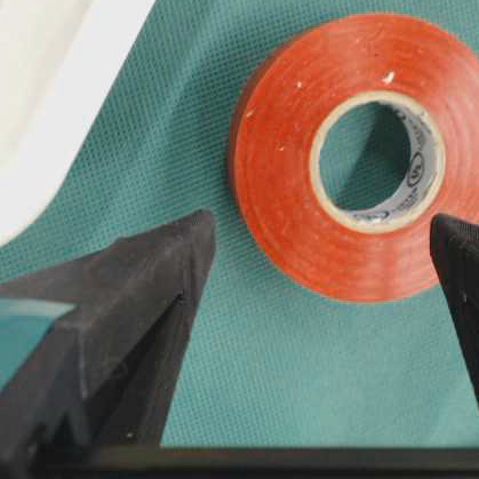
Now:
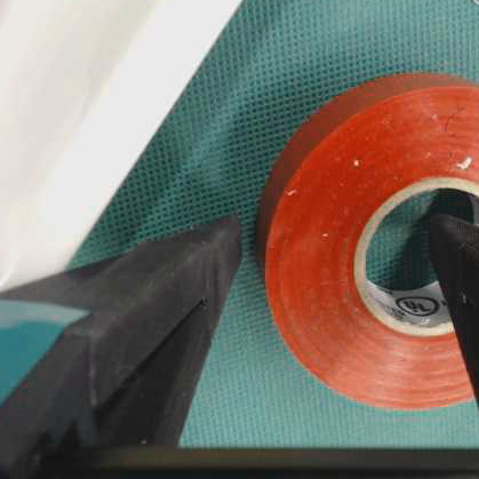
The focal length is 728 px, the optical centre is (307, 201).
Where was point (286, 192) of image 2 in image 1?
[245, 115]
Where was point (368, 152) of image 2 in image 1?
[309, 75]
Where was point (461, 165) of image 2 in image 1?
[387, 79]
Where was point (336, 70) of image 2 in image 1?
[277, 22]
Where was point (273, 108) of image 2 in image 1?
[229, 58]
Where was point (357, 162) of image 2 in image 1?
[300, 84]
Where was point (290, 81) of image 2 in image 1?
[240, 34]
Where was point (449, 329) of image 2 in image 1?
[400, 225]
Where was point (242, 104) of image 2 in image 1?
[203, 57]
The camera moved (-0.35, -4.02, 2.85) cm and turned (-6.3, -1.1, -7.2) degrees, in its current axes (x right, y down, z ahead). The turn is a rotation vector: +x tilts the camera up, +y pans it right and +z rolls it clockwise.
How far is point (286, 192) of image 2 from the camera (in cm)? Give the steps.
In image 1: (245, 115)
Lens distortion: small
With the camera's turn undone = (245, 115) rotated by (6.3, 1.1, 7.2) degrees = (275, 26)
Disparity in y = 26 - 192 = -166 px
Pixels from centre = 26 - 201 = -175 px
Depth = (focal length * move down - pixels from centre * move ahead) / disparity = (728 * (-4.02) - (-175) * 2.85) / (-166) = (-2926.56 - (-498.75)) / (-166) = -2427.81 / (-166) = 14.6 cm
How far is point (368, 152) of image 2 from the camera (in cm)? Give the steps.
In image 1: (309, 75)
Lens distortion: small
With the camera's turn undone = (309, 75) rotated by (6.3, 1.1, 7.2) degrees = (344, -7)
Disparity in y = -7 - 152 = -159 px
Pixels from centre = -7 - 201 = -208 px
Depth = (focal length * move down - pixels from centre * move ahead) / disparity = (728 * (-4.02) - (-208) * 2.85) / (-159) = (-2926.56 - (-592.8)) / (-159) = -2333.76 / (-159) = 14.7 cm
